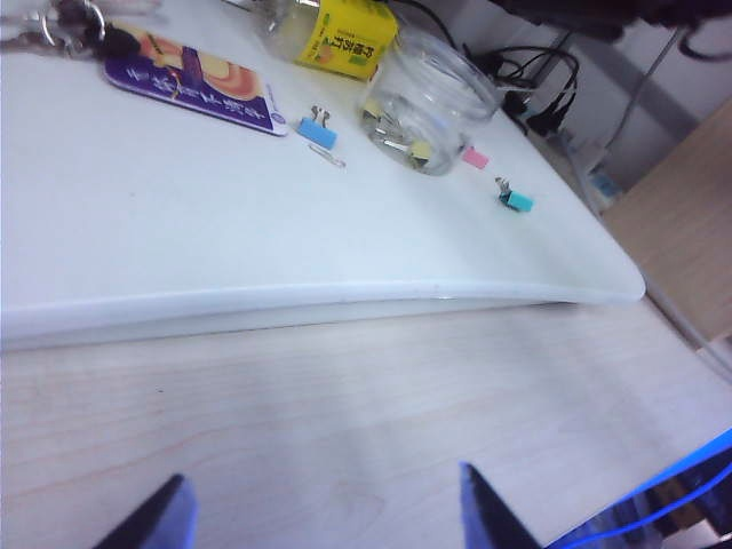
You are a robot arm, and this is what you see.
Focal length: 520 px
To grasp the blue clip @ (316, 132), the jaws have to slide left.
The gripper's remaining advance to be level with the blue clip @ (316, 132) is 29.7 centimetres.
